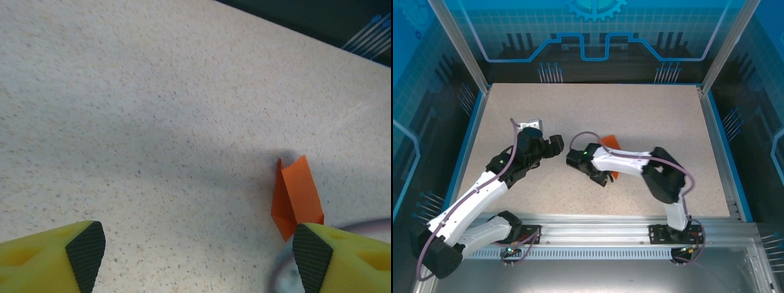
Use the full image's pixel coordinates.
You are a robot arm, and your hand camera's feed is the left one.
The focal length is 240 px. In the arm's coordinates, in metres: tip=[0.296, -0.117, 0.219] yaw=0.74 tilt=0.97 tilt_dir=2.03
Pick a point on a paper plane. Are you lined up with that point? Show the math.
Paper plane: at (297, 192)
Going straight down, the gripper lands at: (131, 249)
Offset right in the picture ≈ 0.226 m
Offset up in the picture ≈ 0.080 m
Picture right, in the arm's axes = (cos(yaw), sin(yaw)) = (cos(0.74), sin(0.74)) = (0.738, 0.674)
Picture up, in the arm's axes = (-sin(yaw), cos(yaw)) = (-0.674, 0.738)
Move = offset right × picture right + offset up × picture up = 0.226 × (0.738, 0.674) + 0.080 × (-0.674, 0.738) = (0.113, 0.211) m
New position = tip + move = (0.296, -0.117) + (0.113, 0.211) = (0.409, 0.094) m
Length of the move = √(0.113² + 0.211²) = 0.239 m
Lined up (within 0.02 m)? 0.239 ≥ 0.02, so no
